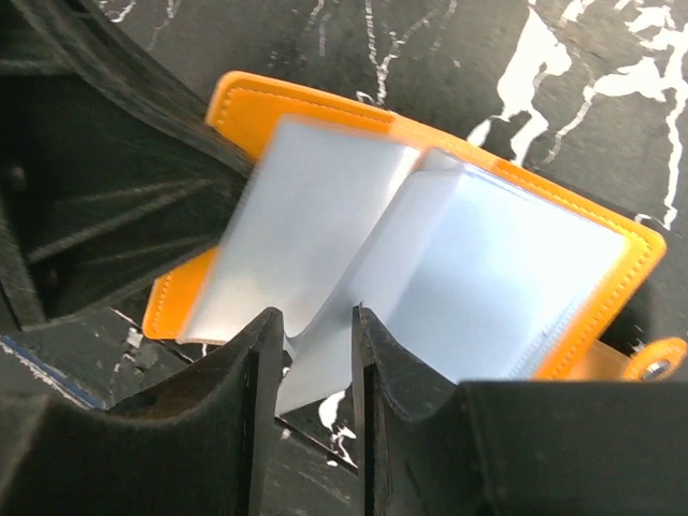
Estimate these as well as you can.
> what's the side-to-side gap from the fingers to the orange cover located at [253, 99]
left: 1.4 cm
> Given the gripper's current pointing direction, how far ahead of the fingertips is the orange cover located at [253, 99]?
about 2.8 cm
